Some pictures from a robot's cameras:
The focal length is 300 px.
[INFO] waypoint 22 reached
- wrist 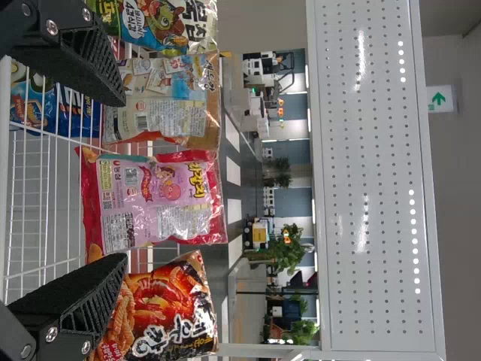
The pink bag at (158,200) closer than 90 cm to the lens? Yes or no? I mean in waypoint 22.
yes
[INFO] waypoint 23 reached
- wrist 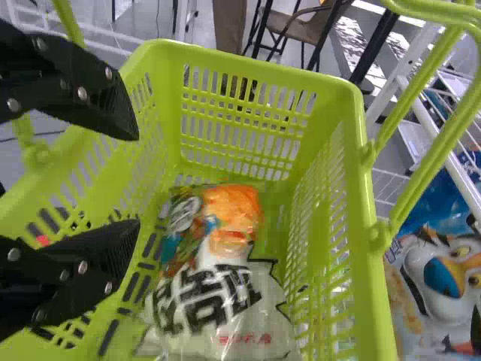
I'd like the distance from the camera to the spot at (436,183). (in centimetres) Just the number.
44.9
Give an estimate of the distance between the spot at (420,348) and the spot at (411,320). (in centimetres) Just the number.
3.3
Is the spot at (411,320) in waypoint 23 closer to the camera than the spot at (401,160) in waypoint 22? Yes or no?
yes
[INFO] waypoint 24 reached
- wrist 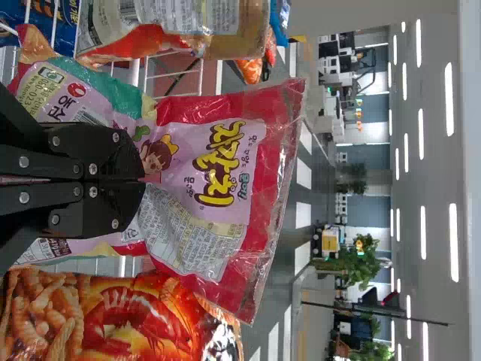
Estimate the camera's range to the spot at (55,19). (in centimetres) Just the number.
32.5
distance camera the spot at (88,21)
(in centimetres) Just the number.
27.5
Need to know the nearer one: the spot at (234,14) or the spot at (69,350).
spot at (69,350)
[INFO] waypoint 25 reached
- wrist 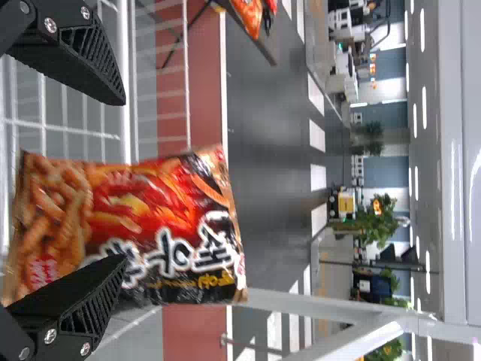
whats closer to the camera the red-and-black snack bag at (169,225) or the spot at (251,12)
red-and-black snack bag at (169,225)
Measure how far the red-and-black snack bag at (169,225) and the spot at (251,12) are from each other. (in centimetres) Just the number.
102.1
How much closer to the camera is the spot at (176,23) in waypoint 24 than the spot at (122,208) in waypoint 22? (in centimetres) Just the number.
16.8
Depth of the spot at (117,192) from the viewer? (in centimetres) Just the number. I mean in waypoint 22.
42.6
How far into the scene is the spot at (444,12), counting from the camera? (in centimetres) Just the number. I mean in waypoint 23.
14.2
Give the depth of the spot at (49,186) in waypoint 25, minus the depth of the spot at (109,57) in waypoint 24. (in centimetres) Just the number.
-4.3
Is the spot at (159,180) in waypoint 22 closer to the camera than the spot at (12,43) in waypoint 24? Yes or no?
no
